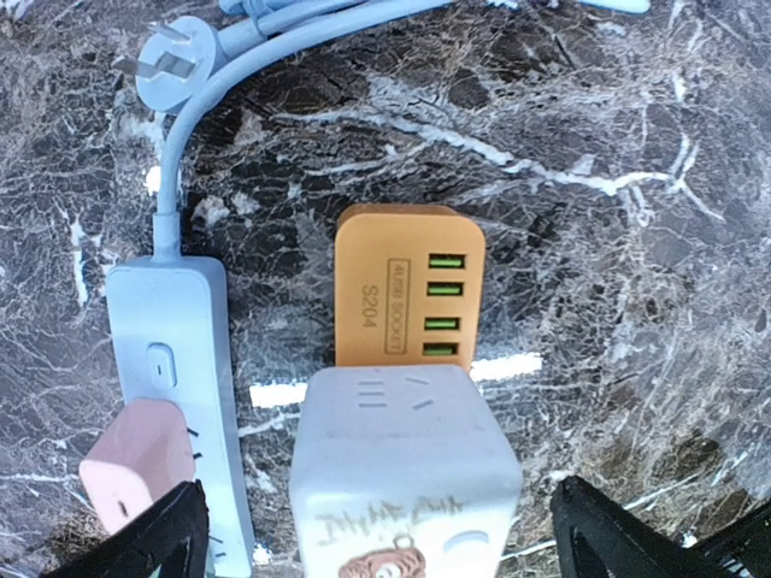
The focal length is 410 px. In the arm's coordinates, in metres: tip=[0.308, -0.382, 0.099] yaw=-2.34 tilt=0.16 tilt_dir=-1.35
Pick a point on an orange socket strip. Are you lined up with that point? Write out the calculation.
Orange socket strip: at (407, 259)
Spot straight below the gripper: (385, 509)
Gap right in the image ~ 0.014 m
Gap up in the image ~ 0.051 m
Image right, in the arm's axes = (cos(yaw), sin(yaw)) = (cos(-2.34), sin(-2.34)) = (-0.696, -0.718)
Image up, in the arm's axes = (-sin(yaw), cos(yaw)) = (0.718, -0.696)
Move = gap right * image right + gap up * image up = 0.014 * (-0.696, -0.718) + 0.051 * (0.718, -0.696) = (0.027, -0.046) m
Target = tip + move = (0.308, -0.382) + (0.027, -0.046) = (0.335, -0.428) m
Length of the move = sqrt(0.027**2 + (-0.046)**2) = 0.053 m
Lined up (within 0.02 m)? 0.053 >= 0.02, so no
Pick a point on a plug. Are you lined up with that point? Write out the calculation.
Plug: at (405, 476)
Spot straight below the gripper: (385, 509)
Gap right in the image ~ 0.004 m
Gap up in the image ~ 0.015 m
Image right, in the arm's axes = (cos(yaw), sin(yaw)) = (cos(-2.34), sin(-2.34)) = (-0.696, -0.718)
Image up, in the arm's axes = (-sin(yaw), cos(yaw)) = (0.718, -0.696)
Move = gap right * image right + gap up * image up = 0.004 * (-0.696, -0.718) + 0.015 * (0.718, -0.696) = (0.008, -0.013) m
Target = tip + move = (0.308, -0.382) + (0.008, -0.013) = (0.316, -0.395) m
Length of the move = sqrt(0.008**2 + (-0.013)**2) = 0.015 m
Lined up (within 0.02 m)? 0.015 < 0.02, so yes
